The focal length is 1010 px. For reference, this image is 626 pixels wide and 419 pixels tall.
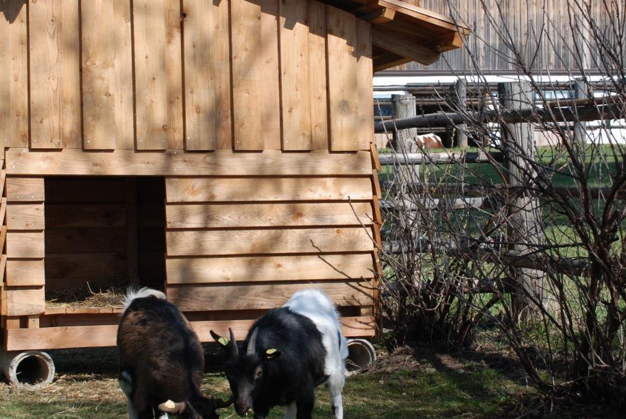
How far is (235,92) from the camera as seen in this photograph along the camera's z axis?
8965 mm

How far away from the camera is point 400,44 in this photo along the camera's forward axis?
966 centimetres

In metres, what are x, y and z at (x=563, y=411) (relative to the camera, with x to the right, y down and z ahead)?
(1.72, 1.39, 7.09)

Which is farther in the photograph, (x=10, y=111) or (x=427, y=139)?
(x=427, y=139)

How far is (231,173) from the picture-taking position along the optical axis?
350 inches

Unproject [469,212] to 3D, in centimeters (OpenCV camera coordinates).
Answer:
(137, 2, 890)

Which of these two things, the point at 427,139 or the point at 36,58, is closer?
the point at 36,58

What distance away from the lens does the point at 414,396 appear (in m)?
8.22

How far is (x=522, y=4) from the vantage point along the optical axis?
26.5m

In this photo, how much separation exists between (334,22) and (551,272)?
3384mm

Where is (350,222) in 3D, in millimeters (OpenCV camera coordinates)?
(334, 117, 9184)

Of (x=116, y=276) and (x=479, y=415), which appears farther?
(x=116, y=276)

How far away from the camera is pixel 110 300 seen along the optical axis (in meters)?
10.3

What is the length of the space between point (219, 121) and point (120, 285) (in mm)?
2946

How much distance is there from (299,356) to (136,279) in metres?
5.03

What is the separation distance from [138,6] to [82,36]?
56 centimetres

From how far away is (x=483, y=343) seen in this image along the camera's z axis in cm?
963

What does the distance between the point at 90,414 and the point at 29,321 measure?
4.02 ft

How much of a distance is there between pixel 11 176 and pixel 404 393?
3.71 meters

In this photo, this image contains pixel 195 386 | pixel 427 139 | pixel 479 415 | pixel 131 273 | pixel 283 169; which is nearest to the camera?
pixel 195 386

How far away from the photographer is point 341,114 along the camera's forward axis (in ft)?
30.3

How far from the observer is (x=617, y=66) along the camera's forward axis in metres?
6.03

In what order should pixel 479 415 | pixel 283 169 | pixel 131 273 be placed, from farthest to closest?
pixel 131 273 > pixel 283 169 > pixel 479 415
